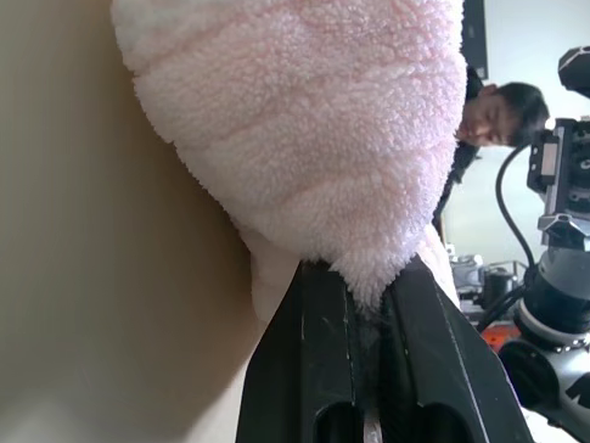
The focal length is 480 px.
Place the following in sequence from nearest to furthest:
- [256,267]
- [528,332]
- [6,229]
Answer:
1. [6,229]
2. [256,267]
3. [528,332]

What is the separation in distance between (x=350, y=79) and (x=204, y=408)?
2.89 inches

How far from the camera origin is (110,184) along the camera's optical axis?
2.78 inches

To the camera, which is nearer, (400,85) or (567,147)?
(400,85)

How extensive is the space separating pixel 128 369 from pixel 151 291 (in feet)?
0.044

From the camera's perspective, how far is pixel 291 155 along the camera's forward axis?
0.223 feet

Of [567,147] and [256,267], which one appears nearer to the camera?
[256,267]

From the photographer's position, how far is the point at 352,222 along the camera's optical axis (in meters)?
0.069

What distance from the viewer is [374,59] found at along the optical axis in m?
0.065

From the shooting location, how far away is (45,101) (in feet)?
0.218

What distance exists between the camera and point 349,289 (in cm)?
7.0

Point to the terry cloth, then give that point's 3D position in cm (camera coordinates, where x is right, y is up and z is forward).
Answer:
(309, 102), at (0.2, 1.6, 6.6)

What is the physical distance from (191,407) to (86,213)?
0.047 metres

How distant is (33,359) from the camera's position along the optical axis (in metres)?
0.064

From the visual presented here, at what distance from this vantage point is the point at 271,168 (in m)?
0.069

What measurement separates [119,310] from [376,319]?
4.1 cm

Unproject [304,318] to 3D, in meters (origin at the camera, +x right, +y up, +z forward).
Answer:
(0.001, -0.013, 0.066)

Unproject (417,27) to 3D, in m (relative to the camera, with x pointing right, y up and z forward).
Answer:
(0.017, 0.027, 0.064)
